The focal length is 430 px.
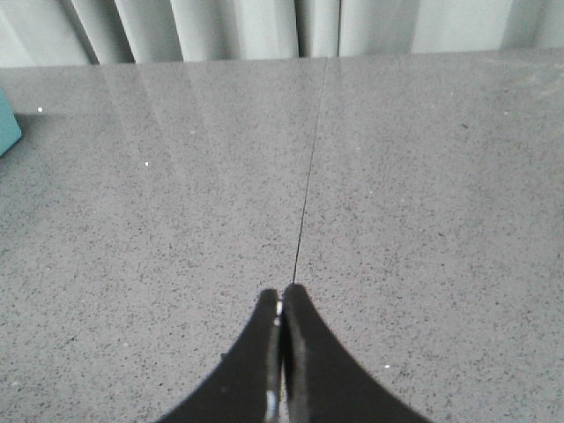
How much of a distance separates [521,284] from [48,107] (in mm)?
634

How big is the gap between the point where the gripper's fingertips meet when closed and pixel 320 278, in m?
0.246

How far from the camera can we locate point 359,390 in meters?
0.068

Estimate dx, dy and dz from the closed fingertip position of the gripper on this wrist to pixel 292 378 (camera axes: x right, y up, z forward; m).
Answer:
(0.000, -0.002, -0.032)

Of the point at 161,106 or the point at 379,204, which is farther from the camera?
the point at 161,106

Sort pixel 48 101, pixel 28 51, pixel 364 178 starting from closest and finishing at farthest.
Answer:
pixel 364 178
pixel 48 101
pixel 28 51

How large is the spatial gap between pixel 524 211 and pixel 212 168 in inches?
12.29

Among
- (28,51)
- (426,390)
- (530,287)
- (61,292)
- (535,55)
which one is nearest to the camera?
(426,390)

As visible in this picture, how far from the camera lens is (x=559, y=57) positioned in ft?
1.915

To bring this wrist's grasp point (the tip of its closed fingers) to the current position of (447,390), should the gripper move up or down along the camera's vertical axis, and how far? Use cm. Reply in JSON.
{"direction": "down", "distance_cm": 9.0}

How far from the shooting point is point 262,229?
40.7 centimetres

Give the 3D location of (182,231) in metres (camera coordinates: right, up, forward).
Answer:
(-0.093, -0.029, 0.418)

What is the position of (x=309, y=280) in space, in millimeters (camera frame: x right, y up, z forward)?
(25, -66, 359)

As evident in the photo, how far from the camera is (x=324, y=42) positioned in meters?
0.652

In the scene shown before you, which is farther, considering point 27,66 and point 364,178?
point 27,66

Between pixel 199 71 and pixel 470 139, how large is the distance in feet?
1.333

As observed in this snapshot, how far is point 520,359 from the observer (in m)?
0.293

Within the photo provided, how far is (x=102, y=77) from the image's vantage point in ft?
2.267

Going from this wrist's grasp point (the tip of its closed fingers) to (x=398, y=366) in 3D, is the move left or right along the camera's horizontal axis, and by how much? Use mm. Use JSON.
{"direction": "right", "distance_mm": 79}

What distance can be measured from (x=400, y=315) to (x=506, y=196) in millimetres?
171

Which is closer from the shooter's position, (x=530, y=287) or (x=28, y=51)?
(x=530, y=287)

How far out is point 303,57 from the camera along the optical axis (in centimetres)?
68.0

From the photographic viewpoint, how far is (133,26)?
27.14 inches

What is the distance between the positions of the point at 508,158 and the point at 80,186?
458mm

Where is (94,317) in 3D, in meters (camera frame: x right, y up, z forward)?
(-0.149, -0.094, 0.354)

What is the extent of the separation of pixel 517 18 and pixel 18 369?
690mm

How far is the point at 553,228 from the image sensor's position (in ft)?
1.221
